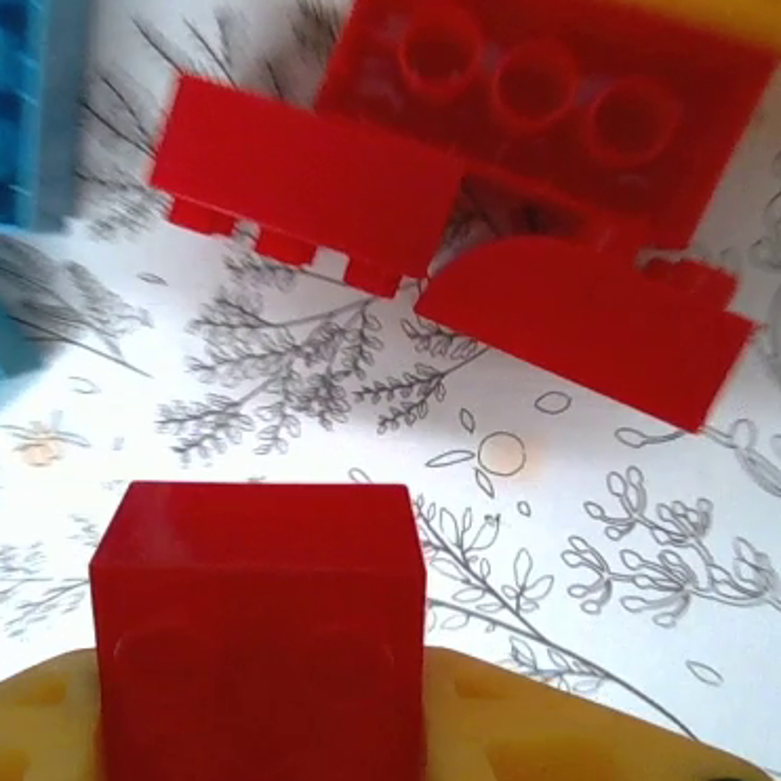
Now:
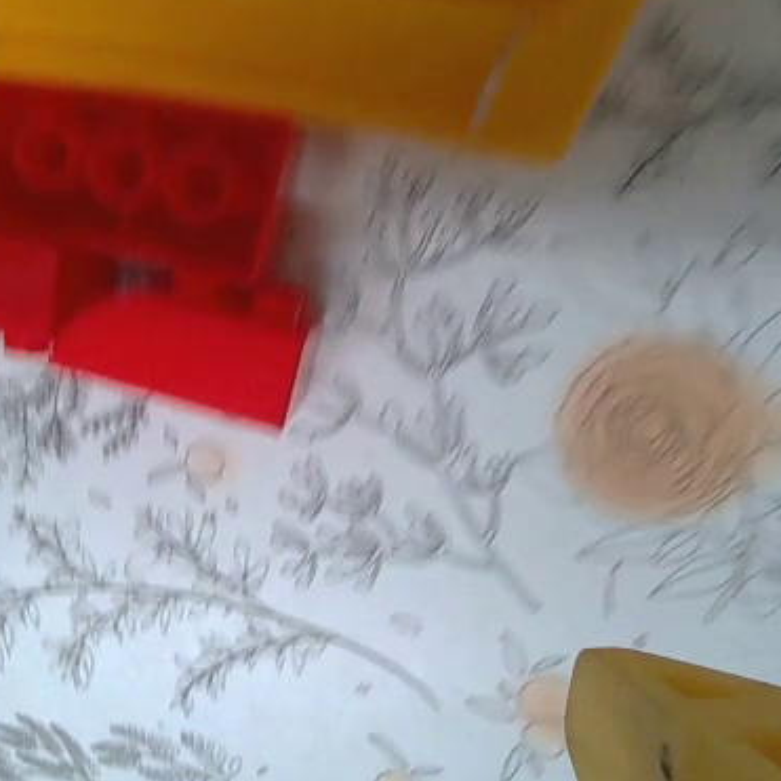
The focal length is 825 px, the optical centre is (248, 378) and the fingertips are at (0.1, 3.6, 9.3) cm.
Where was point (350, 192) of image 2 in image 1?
[753, 163]
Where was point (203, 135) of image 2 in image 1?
[641, 64]
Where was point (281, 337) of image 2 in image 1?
[714, 323]
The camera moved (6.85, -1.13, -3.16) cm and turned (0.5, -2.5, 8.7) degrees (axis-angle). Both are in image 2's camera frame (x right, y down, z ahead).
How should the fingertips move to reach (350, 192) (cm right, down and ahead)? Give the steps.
Same point in image 1: (753, 163)
Lens distortion: small
Corrected for the turn = (753, 163) rotated by (-0.5, 2.5, -8.7) degrees = (763, 86)
Shift in x = 763 − 350 = 413 px
Pixels from centre = 763 − 248 = 515 px
Depth = (focal length × move right − pixels from centre × move ahead) / shift = (825 × 6.85 − 515 × (-3.16)) / 413 = (5651.25 − (-1627.4)) / 413 = 7278.65 / 413 = 17.6 cm
Right of the camera = (x − centre x) × depth / focal length = (350 − 248) × 17.6 / 825 = 2.2 cm
Down from the camera = (y − centre y) × depth / focal length = (192 − 378) × 17.6 / 825 = -4.0 cm
Offset = (right, down, depth) − fingertips = (2.2, -4.0, 17.6) − (0.1, 3.6, 9.3) = (2.1, -7.6, 8.3) cm
Is that point where the fingertips would close? no
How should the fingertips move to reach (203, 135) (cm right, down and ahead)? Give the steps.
Same point in image 1: (641, 64)
Lens distortion: small
Corrected for the turn = (641, 64) rotated by (-0.5, 2.5, -8.7) degrees = (632, 6)
Shift in x = 632 − 203 = 429 px
Pixels from centre = 632 − 248 = 384 px
Depth = (focal length × move right − pixels from centre × move ahead) / shift = (825 × 6.85 − 384 × (-3.16)) / 429 = (5651.25 − (-1213.44)) / 429 = 6864.69 / 429 = 16.0 cm
Right of the camera = (x − centre x) × depth / focal length = (203 − 248) × 16.0 / 825 = -0.9 cm
Down from the camera = (y − centre y) × depth / focal length = (135 − 378) × 16.0 / 825 = -4.7 cm
Offset = (right, down, depth) − fingertips = (-0.9, -4.7, 16.0) − (0.1, 3.6, 9.3) = (-1.0, -8.3, 6.7) cm
Is that point where the fingertips would close? no
